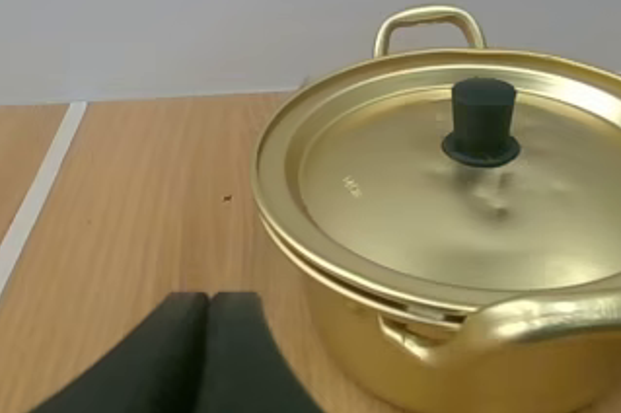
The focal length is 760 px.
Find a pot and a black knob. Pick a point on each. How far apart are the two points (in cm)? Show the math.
Pot: pixel (495, 341), depth ≈ 20.6 cm
Black knob: pixel (483, 119), depth ≈ 26.4 cm
Offset across the image ≈ 6.3 cm
Depth offset = 26.4 - 20.6 = 5.8 cm
Straight-line distance = √(offset across the image² + depth offset²) = √(6.3² + 5.8²) = 8.6 cm
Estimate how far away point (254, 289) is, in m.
0.334
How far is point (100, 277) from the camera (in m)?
0.347
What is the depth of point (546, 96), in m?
0.326
